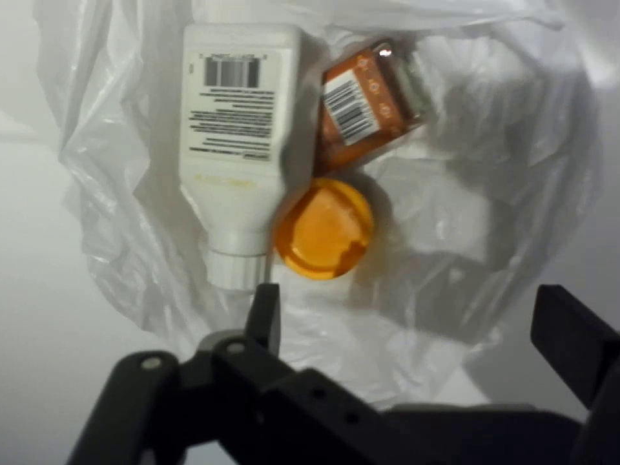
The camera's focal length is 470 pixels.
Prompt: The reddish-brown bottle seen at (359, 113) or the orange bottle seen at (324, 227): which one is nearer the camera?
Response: the reddish-brown bottle

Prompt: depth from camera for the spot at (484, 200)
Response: 10.3 inches

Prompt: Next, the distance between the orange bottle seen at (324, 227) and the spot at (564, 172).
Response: 5.1 inches

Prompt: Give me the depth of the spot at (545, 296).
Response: 5.9 inches

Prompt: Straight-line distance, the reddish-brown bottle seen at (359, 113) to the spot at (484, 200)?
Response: 3.6 inches

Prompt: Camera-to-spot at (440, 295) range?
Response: 11.5 inches

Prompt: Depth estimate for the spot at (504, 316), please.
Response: 11.3 inches

